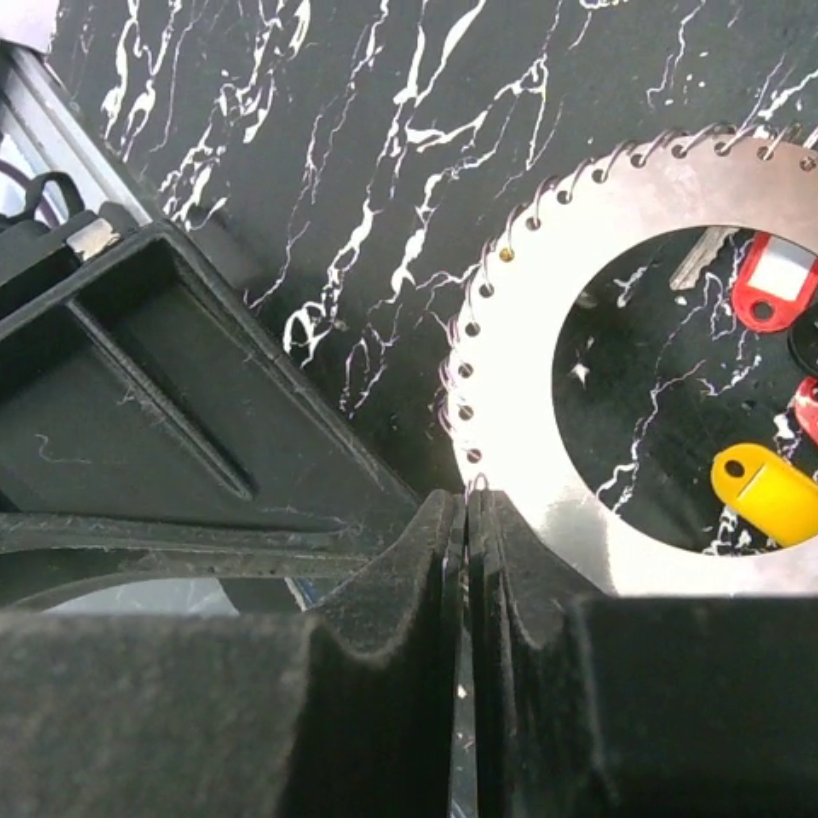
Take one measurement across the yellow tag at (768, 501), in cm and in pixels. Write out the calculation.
True size ≈ 1.9 cm
Opposite edges: (753, 523), (792, 468)
Size in pixels = √((792 − 753)² + (523 − 468)²) = 67 px
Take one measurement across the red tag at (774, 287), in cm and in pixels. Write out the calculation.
True size ≈ 2.1 cm
Opposite edges: (739, 272), (808, 302)
Size in pixels = √((808 − 739)² + (302 − 272)²) = 75 px
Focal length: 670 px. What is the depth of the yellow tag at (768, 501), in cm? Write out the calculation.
Depth = focal length × true size / size in pixels = 670 × 1.9 / 67 = 19.0 cm
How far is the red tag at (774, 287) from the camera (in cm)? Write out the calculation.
Depth = focal length × true size / size in pixels = 670 × 2.1 / 75 = 18.8 cm
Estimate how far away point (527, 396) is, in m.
0.166
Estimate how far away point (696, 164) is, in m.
0.183
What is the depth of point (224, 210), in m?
0.369
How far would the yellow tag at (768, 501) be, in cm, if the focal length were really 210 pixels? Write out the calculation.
Depth = focal length × true size / size in pixels = 210 × 1.9 / 67 = 6.0 cm
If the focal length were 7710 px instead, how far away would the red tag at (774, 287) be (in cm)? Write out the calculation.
Depth = focal length × true size / size in pixels = 7710 × 2.1 / 75 = 215.9 cm
